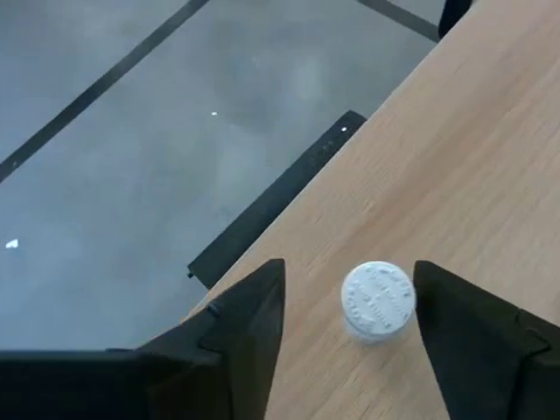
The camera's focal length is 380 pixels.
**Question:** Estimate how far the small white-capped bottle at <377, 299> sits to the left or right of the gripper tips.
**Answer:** Should be 3 mm right.

